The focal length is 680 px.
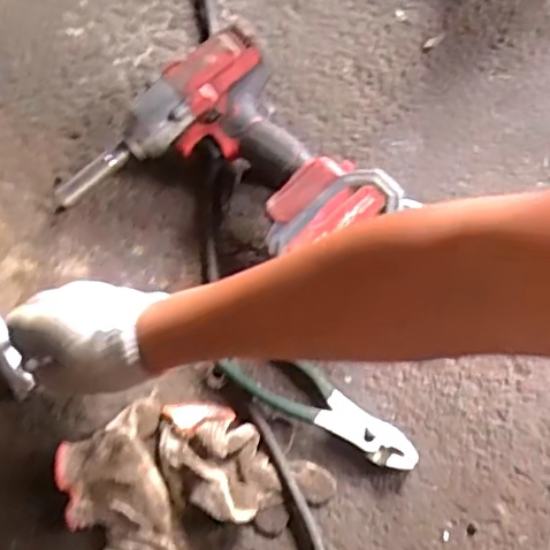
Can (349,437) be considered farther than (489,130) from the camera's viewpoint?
No

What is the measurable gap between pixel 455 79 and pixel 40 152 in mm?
427

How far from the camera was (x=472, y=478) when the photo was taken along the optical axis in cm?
56.9

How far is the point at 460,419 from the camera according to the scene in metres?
0.589

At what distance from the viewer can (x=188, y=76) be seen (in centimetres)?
63.0

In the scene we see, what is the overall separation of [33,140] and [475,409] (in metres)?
0.505

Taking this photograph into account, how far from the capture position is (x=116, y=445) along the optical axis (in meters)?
0.568

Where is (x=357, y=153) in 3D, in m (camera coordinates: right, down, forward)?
(0.082, -0.119, 0.688)

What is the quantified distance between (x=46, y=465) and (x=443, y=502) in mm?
341

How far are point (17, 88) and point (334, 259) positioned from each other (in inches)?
19.15

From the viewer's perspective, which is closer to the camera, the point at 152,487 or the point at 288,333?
the point at 288,333

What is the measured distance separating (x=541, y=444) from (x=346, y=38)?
45.1cm

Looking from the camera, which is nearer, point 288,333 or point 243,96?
point 288,333

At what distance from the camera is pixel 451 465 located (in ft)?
1.882

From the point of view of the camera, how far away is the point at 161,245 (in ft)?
2.135

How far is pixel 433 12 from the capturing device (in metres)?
0.742

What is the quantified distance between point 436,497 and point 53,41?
592mm

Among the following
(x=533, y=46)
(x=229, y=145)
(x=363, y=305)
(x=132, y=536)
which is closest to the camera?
(x=363, y=305)

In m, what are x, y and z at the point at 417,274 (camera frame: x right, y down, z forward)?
(0.076, 0.000, 0.366)

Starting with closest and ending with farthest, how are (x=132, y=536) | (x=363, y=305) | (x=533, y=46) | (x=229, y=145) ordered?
(x=363, y=305), (x=132, y=536), (x=229, y=145), (x=533, y=46)

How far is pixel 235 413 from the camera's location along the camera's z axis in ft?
1.930

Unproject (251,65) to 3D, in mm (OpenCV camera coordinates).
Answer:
(-21, -190, 636)

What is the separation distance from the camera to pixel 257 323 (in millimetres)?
434
